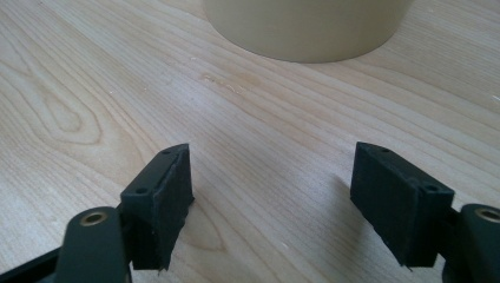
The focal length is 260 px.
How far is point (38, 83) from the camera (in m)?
0.138
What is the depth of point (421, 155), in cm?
11.4
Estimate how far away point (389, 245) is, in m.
0.070
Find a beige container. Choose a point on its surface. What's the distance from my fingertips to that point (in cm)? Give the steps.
Where the fingertips would meet: pixel (269, 156), depth ≈ 11.2 cm
Beige container: pixel (307, 30), depth ≈ 12.6 cm
Forward = object depth - fingertip depth = 12.6 - 11.2 = 1.4 cm
Right of the fingertips ≈ 2.0 cm
Down from the fingertips ≈ -6.2 cm
Straight-line distance = √(forward² + right² + down²) = √(1.4² + 2.0² + (-6.2)²) = 6.7 cm
